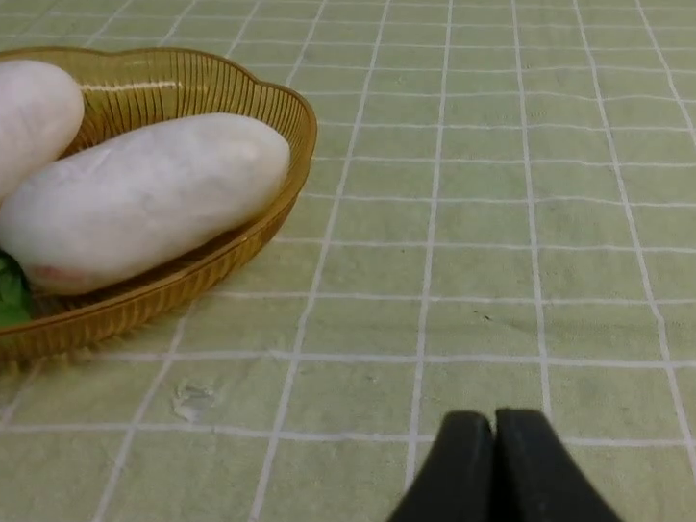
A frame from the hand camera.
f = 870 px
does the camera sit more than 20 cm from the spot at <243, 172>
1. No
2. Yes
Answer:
2.
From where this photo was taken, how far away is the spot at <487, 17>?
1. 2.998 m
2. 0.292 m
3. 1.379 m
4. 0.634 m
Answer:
4.
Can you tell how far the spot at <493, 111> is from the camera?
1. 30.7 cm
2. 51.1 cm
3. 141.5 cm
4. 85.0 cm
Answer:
2.
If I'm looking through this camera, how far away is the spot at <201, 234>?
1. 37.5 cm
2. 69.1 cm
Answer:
1.
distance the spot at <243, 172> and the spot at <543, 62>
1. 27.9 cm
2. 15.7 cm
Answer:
1.
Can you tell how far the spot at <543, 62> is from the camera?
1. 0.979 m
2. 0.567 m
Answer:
2.
